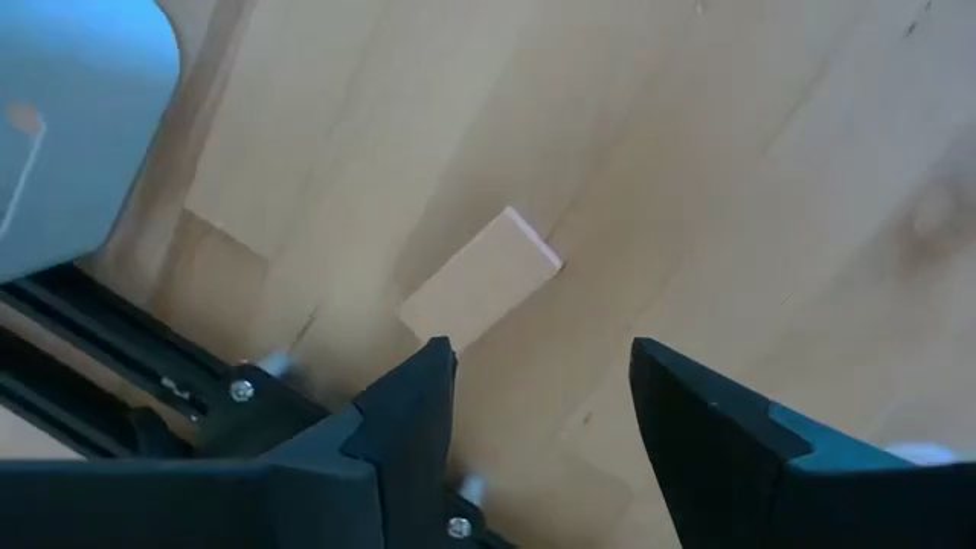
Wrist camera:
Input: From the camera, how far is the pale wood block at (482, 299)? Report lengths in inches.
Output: Roughly 7.8 in.
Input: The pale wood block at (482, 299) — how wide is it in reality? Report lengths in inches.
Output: Around 1.2 in across.
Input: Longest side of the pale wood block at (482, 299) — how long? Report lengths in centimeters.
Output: I make the pale wood block at (482, 299) about 6.5 cm.
